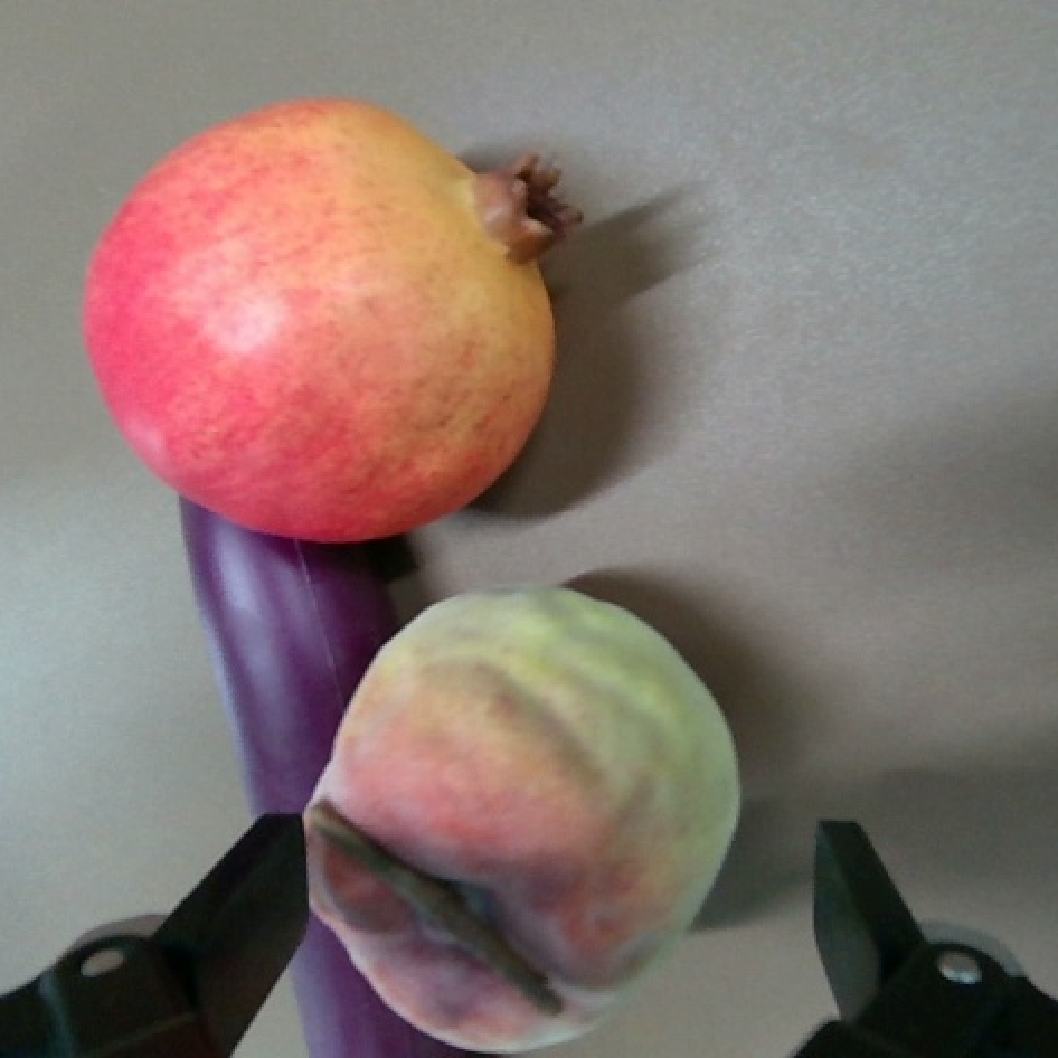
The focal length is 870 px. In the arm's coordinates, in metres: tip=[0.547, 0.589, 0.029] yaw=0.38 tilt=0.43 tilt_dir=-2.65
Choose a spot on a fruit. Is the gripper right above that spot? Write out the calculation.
Fruit: pixel (522, 813)
Spot straight below the gripper: (568, 839)
Offset right in the picture: about 0.009 m (measured in the arm's xy plane; from this camera angle, the point appears left of the landing spot)
Offset up in the picture: about 0.022 m
Picture right, in the arm's axes = (cos(yaw), sin(yaw)) = (cos(0.38), sin(0.38)) = (0.929, 0.371)
Picture up, in the arm's axes = (-sin(yaw), cos(yaw)) = (-0.371, 0.929)
Move = offset right * picture right + offset up * picture up = 0.009 * (0.929, 0.371) + 0.022 * (-0.371, 0.929) = (0.000, 0.024) m
Goal = tip + move = (0.547, 0.589) + (0.000, 0.024) = (0.547, 0.613) m
Length of the move = sqrt(0.000^2 + 0.024^2) = 0.024 m
Lined up (within 0.02 m)? 0.024 >= 0.02, so no
